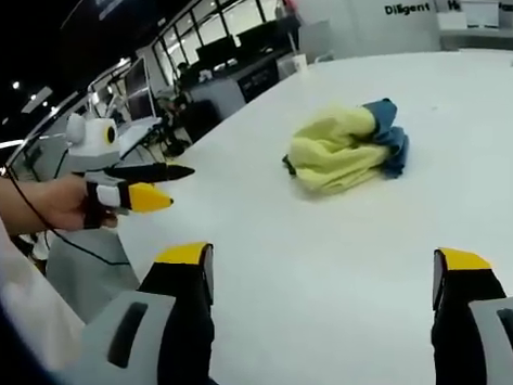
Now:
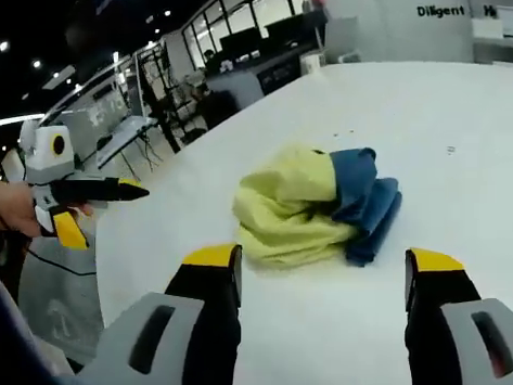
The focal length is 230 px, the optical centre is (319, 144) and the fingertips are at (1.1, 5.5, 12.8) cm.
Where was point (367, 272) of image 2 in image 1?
[400, 181]
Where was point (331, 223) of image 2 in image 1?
[373, 146]
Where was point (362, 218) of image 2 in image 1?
[393, 139]
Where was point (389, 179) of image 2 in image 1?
[399, 127]
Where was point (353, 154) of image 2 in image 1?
[377, 102]
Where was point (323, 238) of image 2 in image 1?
[368, 158]
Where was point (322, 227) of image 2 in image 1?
[367, 149]
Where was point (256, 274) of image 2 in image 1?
[313, 203]
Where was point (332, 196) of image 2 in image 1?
[373, 126]
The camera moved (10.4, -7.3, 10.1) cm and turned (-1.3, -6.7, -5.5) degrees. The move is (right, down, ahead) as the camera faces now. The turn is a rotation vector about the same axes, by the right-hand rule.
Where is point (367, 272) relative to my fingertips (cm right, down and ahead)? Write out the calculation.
Same point in image 1: (400, 181)
Lens distortion: too large to triangulate
Depth ≈ 20.9 cm
Right of the camera ≈ 5.0 cm
Down from the camera ≈ 13.3 cm
Offset = (right, down, depth) − fingertips = (5.0, 13.3, 20.9) − (1.1, 5.5, 12.8) = (3.9, 7.8, 8.1) cm
Would the fingertips close on that exact spot? no
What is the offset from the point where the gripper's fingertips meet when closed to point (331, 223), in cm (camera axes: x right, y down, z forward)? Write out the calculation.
Same point in image 1: (373, 146)
Lens distortion: small
Without the rotation = (373, 146) rotated by (1.3, 6.7, 5.5) degrees = (402, 147)
Disparity in y = 147 − 223 = -76 px
Pixels from centre = 147 − 144 = 3 px
Depth = (focal length × move down − pixels from centre × move ahead) ÷ disparity = (230 × (-7.3) − 3 × 10.1) ÷ (-76) = (-1679 − 30.3) ÷ (-76) = -1709.3 ÷ (-76) = 22.5 cm
Right of the camera ≈ 1.2 cm
Down from the camera ≈ 8.1 cm
Offset = (right, down, depth) − fingertips = (1.2, 8.1, 22.5) − (1.1, 5.5, 12.8) = (0.1, 2.6, 9.7) cm
Would the fingertips close on that exact spot? no
